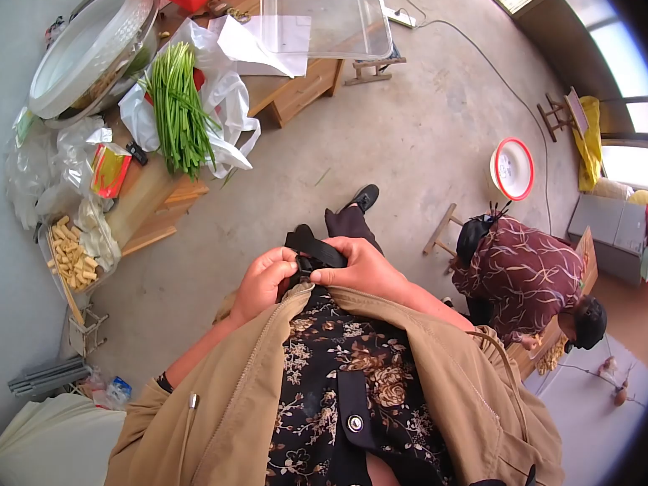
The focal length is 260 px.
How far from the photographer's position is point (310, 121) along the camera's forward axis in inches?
46.62

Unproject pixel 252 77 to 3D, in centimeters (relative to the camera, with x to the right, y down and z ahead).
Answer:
(-15.0, -37.7, 48.4)

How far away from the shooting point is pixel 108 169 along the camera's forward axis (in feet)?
1.399

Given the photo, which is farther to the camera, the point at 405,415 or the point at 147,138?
the point at 147,138

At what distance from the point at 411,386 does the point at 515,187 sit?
5.319ft

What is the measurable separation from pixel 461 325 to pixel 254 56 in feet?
1.924

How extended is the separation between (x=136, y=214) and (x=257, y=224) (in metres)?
0.745

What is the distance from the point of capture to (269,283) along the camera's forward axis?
29.9cm

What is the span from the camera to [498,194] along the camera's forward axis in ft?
4.339

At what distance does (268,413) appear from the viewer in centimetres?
14.0

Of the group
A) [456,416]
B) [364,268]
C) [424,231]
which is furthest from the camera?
[424,231]

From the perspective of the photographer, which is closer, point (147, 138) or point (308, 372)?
point (308, 372)

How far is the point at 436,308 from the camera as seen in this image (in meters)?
0.318

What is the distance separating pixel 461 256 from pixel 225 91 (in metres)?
1.035

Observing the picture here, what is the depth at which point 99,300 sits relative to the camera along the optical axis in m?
1.319

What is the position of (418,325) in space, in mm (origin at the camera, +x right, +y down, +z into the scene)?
(89, 76, 220)

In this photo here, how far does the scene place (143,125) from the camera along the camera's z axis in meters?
0.458

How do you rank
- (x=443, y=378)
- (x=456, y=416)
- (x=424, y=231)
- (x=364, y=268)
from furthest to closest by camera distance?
(x=424, y=231)
(x=364, y=268)
(x=443, y=378)
(x=456, y=416)

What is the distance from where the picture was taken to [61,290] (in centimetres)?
48.5

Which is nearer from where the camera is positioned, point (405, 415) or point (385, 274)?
point (405, 415)

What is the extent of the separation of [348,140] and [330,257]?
103.0 cm

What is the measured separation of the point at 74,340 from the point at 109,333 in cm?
35.7

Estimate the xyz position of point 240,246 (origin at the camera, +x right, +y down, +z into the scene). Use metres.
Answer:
(-0.428, 0.017, 1.280)
